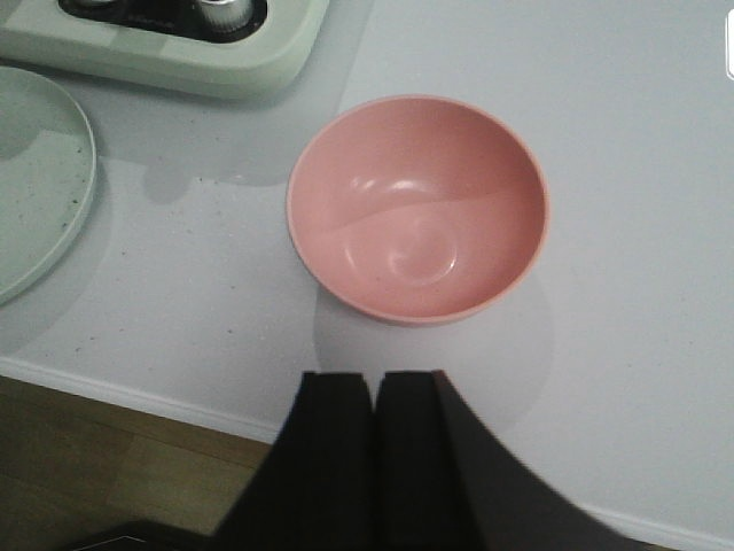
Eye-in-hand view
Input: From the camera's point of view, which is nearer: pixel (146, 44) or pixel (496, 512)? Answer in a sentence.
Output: Of pixel (146, 44) and pixel (496, 512), the one in front from the camera's view is pixel (496, 512).
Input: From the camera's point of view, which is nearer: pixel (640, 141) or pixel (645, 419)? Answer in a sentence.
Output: Of pixel (640, 141) and pixel (645, 419), the one in front from the camera's view is pixel (645, 419).
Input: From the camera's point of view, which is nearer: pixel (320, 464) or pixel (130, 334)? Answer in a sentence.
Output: Of pixel (320, 464) and pixel (130, 334), the one in front from the camera's view is pixel (320, 464).
